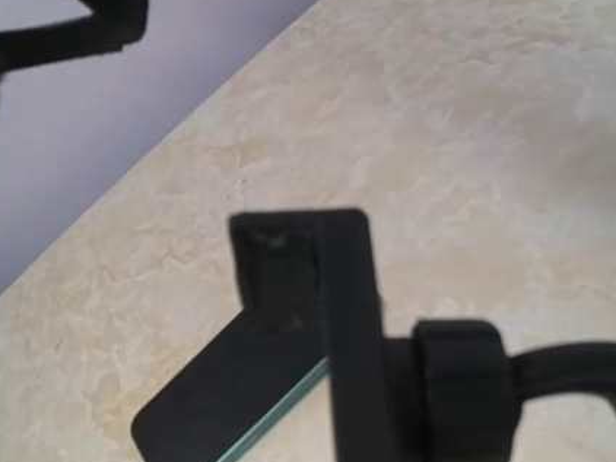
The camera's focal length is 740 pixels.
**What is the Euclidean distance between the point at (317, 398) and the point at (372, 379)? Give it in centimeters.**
27.6

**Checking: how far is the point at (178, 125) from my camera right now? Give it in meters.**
0.646

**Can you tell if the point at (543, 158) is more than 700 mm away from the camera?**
No.

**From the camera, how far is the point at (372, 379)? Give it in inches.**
3.9

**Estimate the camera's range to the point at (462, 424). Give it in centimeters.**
10.1

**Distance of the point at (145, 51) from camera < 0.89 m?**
Yes.

